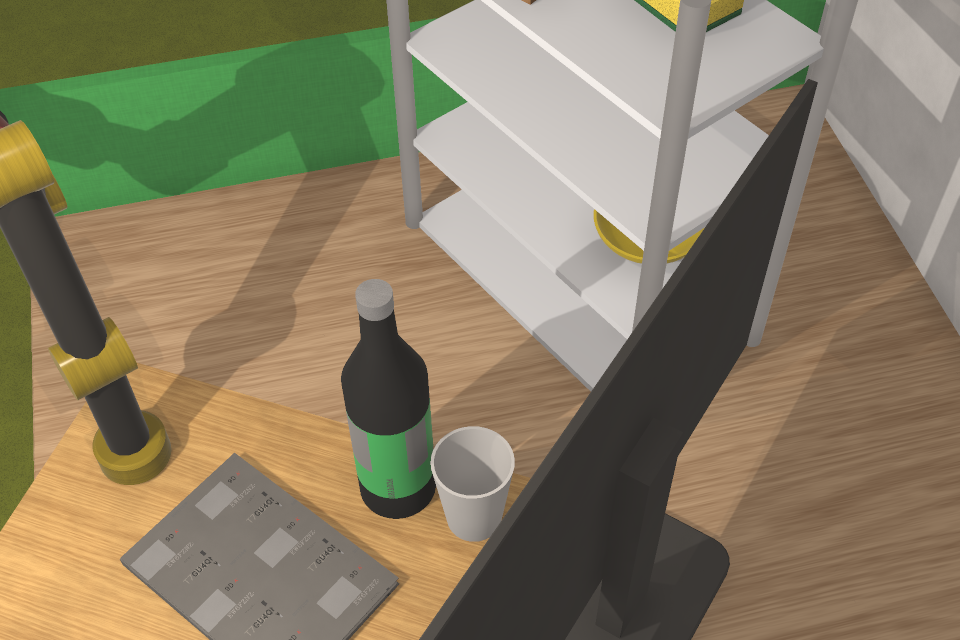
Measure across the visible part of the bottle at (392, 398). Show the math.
Real size ~ 7.4 cm
Edge pixels: (345, 402), (429, 395)
Apparent size = sqrt((429 - 345)**2 + (402 - 395)**2) = 84 px
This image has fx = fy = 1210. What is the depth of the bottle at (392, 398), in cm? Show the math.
Depth = focal length * real size / apparent size = 1210 * 7.4 / 84 = 106.6 cm
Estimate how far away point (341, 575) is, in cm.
113.1
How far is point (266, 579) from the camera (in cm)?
112.9
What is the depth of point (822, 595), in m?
1.128
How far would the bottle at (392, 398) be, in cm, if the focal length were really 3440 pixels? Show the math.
Depth = focal length * real size / apparent size = 3440 * 7.4 / 84 = 303.0 cm
